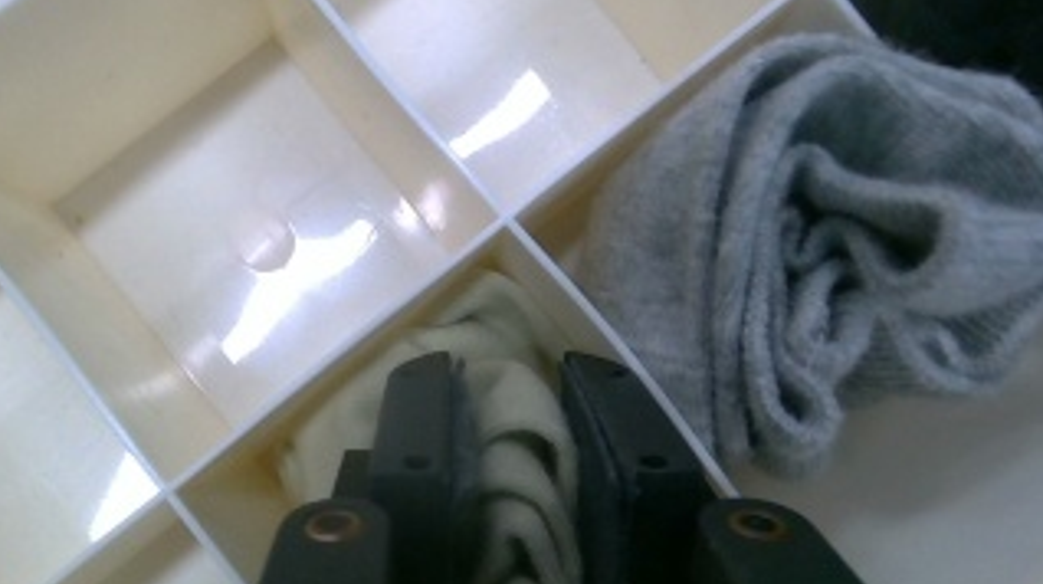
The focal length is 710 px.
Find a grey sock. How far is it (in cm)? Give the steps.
Pixel: (851, 224)
Edge pixels: (710, 89), (971, 388)
Size in the image = √((971 - 710)² + (388 - 89)²) = 397 px
Actual size ≈ 4.9 cm
Distance from the camera = focal length · actual size / size in the image = 710 · 4.9 / 397 = 8.8 cm
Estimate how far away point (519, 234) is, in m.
0.094
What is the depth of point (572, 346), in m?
0.096
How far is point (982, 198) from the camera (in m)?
0.074
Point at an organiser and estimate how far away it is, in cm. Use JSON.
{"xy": [122, 191], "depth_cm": 13.8}
